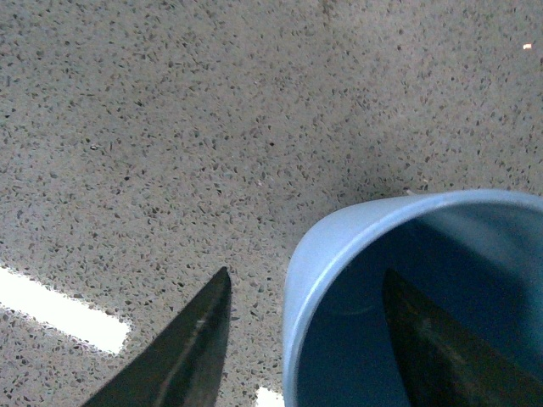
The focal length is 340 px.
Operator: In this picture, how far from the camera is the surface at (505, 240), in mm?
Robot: Around 92 millimetres.
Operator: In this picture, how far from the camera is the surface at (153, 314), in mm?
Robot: Around 169 millimetres.
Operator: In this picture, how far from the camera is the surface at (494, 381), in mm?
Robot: Around 60 millimetres.
